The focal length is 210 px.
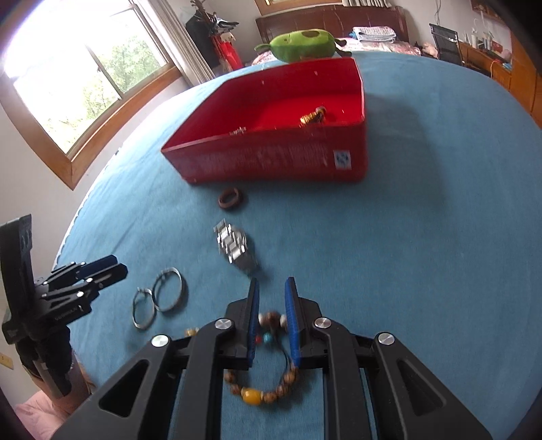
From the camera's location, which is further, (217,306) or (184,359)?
(217,306)

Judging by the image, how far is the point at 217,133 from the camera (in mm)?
327

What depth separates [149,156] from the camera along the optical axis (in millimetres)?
408

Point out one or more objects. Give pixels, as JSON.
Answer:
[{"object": "bead bracelet", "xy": [267, 389]}]

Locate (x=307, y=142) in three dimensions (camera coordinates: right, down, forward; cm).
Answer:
(3.1, -7.5, 16.4)

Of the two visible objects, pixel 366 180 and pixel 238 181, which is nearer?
pixel 366 180

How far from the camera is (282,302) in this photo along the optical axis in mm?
156

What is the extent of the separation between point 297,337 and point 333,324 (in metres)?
0.015

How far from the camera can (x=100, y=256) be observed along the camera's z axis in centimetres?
28.5

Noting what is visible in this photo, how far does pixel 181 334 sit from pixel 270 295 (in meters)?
0.097

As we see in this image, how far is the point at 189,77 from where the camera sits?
1471 millimetres

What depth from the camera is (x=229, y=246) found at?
18.3 cm

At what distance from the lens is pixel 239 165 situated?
0.214 metres

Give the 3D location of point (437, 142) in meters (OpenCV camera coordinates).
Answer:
(0.203, -0.109, 0.177)

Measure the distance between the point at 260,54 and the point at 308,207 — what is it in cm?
282.2

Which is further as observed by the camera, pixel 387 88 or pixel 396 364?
pixel 387 88

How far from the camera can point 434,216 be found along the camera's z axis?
14.3cm

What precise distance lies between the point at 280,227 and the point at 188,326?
0.420ft
